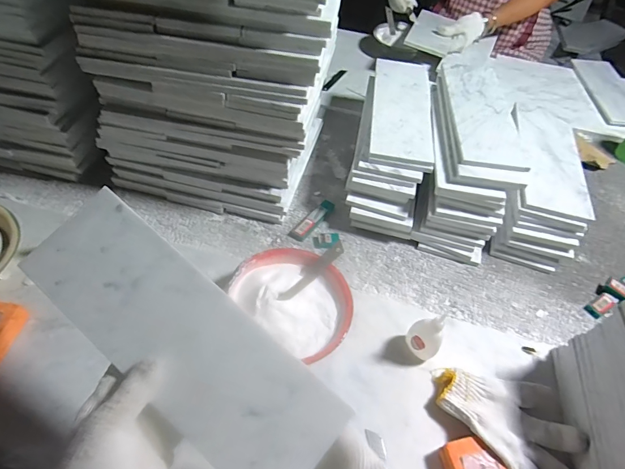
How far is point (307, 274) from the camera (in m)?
0.520
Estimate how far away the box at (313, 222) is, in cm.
67.5
